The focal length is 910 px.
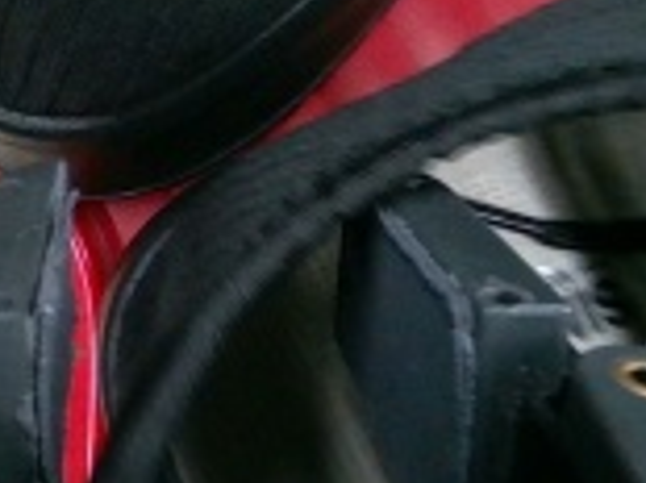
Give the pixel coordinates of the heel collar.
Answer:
[252,231]

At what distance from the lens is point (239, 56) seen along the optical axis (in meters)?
0.142

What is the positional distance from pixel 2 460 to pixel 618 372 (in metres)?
0.049

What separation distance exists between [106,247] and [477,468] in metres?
0.119

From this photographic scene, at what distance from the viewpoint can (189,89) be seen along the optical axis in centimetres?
14.5

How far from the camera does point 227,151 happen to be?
175 mm

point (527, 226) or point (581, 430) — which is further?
point (527, 226)

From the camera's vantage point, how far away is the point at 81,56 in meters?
0.128

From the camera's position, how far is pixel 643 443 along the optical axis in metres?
0.068

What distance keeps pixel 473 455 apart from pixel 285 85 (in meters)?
0.098

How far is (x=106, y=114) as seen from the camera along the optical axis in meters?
0.145

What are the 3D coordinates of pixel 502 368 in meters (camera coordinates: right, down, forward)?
(0.014, 0.010, 0.078)

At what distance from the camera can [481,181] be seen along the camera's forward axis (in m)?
0.186

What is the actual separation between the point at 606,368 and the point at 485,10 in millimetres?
125

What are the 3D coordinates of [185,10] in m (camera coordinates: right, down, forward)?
(-0.019, -0.033, 0.125)

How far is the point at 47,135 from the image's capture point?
5.78 inches
